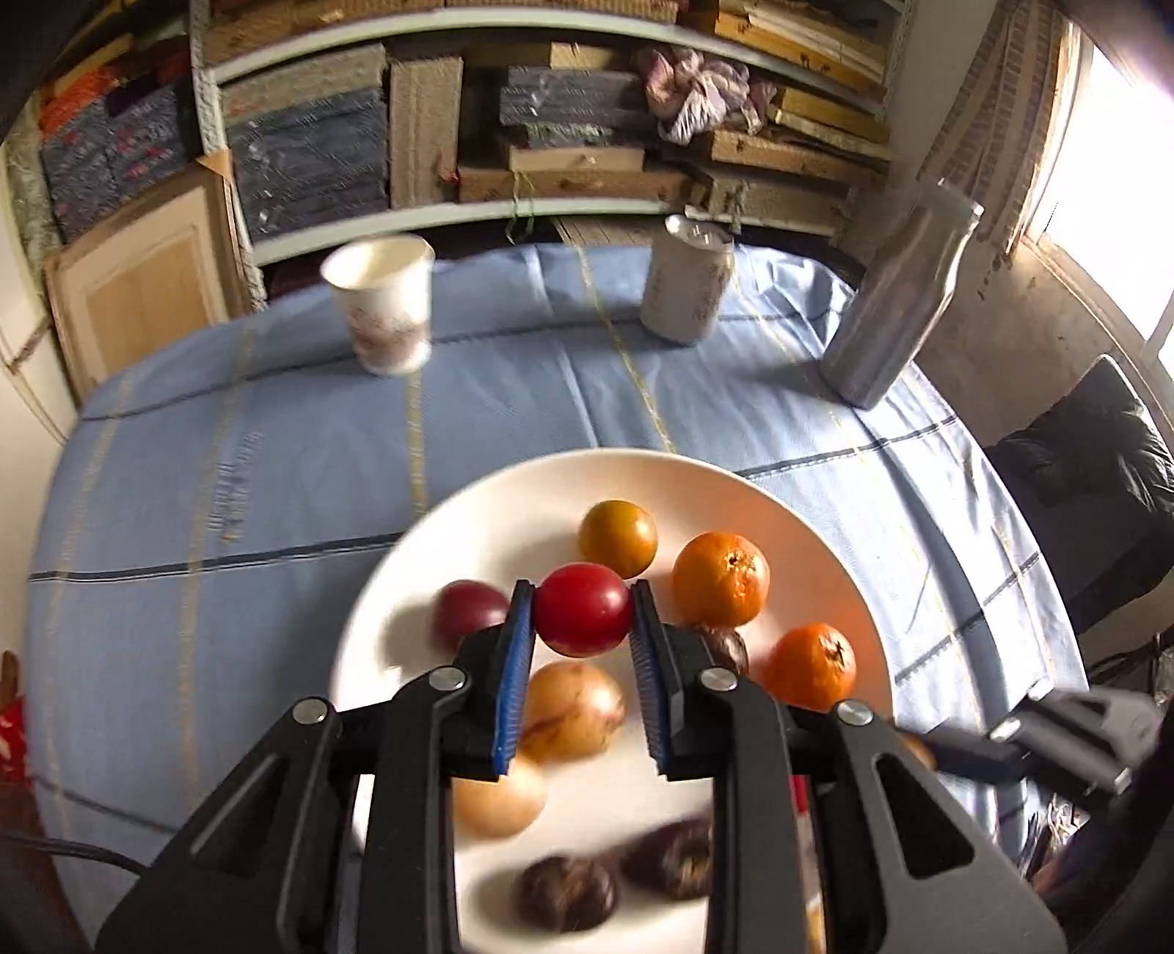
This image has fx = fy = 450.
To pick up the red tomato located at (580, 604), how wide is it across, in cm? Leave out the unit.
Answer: 2.5
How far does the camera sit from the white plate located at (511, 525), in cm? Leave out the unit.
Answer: 21.7
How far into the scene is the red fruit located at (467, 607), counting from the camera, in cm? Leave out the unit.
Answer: 16.9
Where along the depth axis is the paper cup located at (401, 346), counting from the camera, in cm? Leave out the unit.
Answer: 28.2
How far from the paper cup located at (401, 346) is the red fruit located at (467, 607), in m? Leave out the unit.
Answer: 0.198
